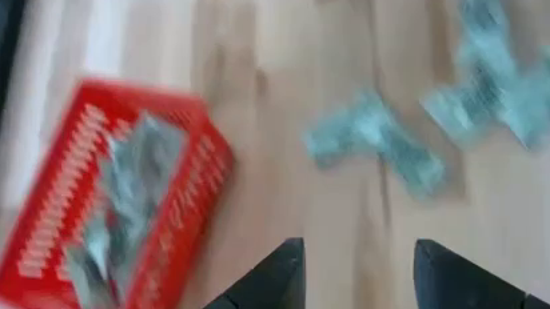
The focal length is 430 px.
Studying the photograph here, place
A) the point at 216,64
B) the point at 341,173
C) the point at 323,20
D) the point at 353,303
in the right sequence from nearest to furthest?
the point at 353,303, the point at 341,173, the point at 323,20, the point at 216,64

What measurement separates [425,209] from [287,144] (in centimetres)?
9.7

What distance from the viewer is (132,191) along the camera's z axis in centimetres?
28.2

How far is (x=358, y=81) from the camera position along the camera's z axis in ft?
0.889

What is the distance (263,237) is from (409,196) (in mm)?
92

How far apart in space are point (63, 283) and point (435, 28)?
11.73 inches

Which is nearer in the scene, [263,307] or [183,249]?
[263,307]

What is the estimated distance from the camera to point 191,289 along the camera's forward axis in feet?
0.910

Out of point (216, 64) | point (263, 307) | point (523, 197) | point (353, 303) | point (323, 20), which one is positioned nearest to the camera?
point (263, 307)

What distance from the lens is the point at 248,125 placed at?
0.299m

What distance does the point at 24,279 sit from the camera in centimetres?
29.0

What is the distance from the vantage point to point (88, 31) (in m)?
0.419

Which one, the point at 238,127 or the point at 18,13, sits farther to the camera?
the point at 18,13

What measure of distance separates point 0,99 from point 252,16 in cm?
26.9

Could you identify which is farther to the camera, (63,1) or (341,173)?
(63,1)

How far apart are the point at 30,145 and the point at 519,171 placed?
0.391 metres

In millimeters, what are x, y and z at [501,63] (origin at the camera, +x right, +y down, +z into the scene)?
(121, -49, 222)

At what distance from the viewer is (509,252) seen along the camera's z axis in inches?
7.84

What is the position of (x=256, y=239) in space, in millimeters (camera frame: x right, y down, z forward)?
(-10, 53, 268)

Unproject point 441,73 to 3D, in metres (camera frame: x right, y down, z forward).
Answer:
(0.097, -0.047, 0.247)

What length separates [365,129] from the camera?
0.243 metres

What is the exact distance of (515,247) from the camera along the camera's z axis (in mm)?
199

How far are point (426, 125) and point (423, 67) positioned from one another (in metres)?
0.038
